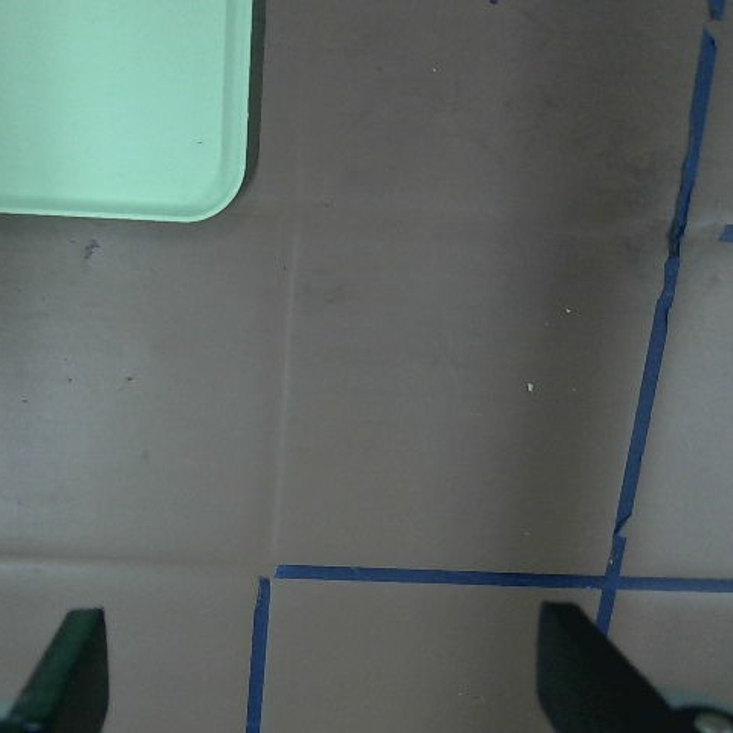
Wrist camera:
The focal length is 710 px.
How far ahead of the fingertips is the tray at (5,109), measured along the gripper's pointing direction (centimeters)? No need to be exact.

The along-axis distance from the fingertips to the tray at (5,109) works out to 26 cm.

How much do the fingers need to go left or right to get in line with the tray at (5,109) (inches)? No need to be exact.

To be in line with the tray at (5,109), the fingertips should slide 6 in left.

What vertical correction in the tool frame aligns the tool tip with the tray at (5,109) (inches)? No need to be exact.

For the arm to point straight at the tray at (5,109), its up/down shift in the gripper's own frame is 7 in up.

